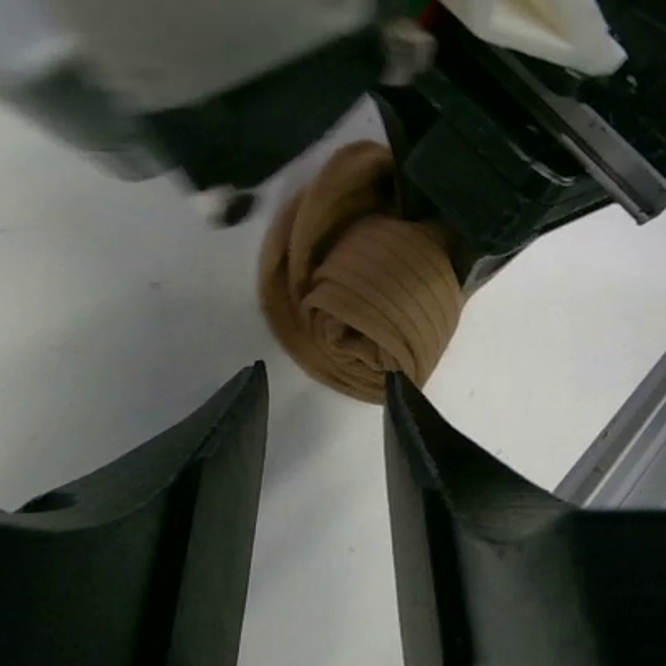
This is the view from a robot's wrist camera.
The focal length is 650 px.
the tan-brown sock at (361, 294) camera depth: 18cm
